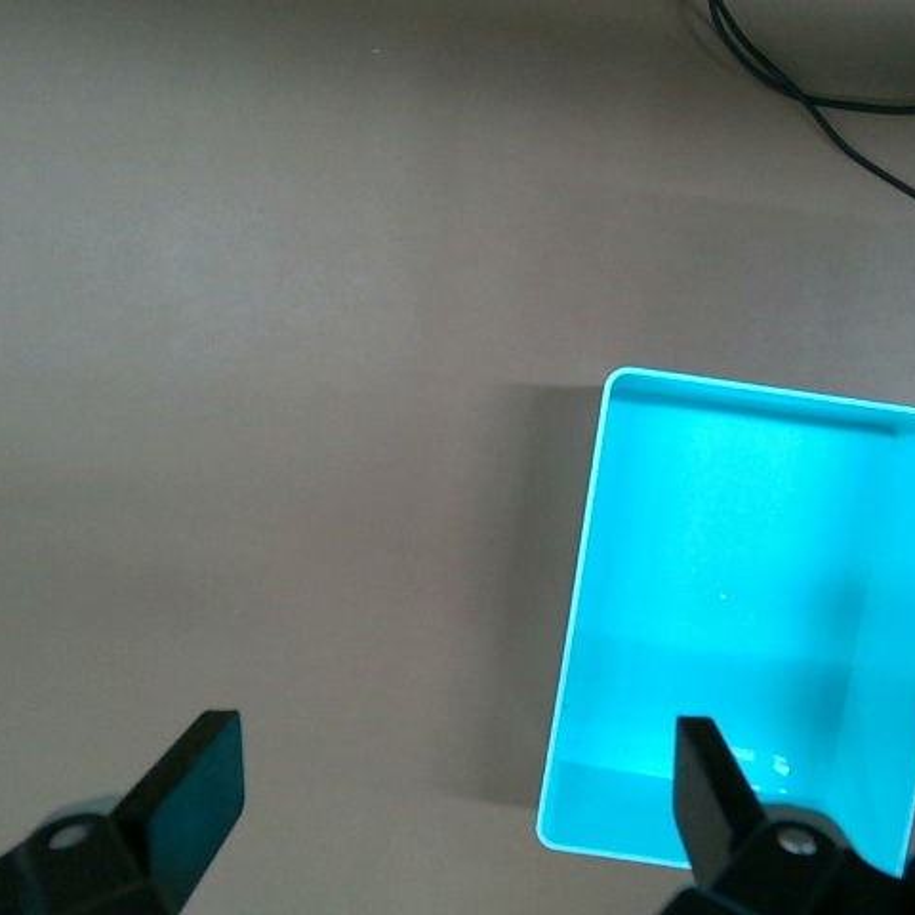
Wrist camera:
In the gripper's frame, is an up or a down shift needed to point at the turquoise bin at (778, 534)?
Down.
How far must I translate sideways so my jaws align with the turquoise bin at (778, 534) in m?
Right 0.211 m.
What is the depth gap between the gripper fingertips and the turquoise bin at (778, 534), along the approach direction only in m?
0.379 m.
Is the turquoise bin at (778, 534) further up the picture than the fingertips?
Yes.
